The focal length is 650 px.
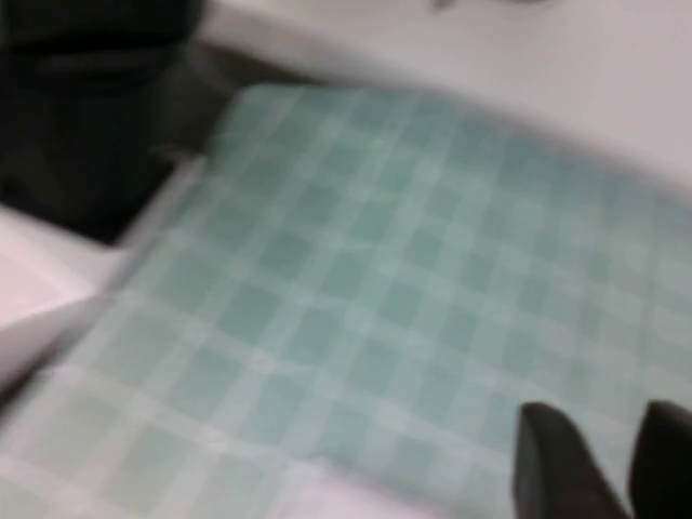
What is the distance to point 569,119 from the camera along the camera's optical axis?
1.745ft

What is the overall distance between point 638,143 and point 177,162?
0.367 meters

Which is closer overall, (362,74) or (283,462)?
(283,462)

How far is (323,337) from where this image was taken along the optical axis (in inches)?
14.02

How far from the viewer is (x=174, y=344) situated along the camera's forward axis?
331 millimetres

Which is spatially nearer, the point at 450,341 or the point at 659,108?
the point at 450,341

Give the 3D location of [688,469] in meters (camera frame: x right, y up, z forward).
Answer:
(0.052, -0.030, 0.098)

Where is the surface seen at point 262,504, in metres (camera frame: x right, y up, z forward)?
(-0.033, -0.105, 0.292)

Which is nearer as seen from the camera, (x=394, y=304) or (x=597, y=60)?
(x=394, y=304)

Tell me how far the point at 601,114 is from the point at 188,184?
0.339 metres

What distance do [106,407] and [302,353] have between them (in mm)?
100

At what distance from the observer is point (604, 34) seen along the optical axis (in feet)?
1.734

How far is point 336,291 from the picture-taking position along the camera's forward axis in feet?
1.242

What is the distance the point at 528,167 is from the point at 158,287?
0.301 metres

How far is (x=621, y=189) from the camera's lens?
0.514 meters

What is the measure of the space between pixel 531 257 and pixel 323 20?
0.825 ft

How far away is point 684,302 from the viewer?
44.8 centimetres

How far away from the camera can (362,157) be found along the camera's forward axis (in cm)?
46.2

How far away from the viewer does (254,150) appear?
0.437 metres

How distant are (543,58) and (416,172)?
0.528ft

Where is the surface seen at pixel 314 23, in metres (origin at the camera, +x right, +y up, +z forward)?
(-0.019, 0.194, 0.521)
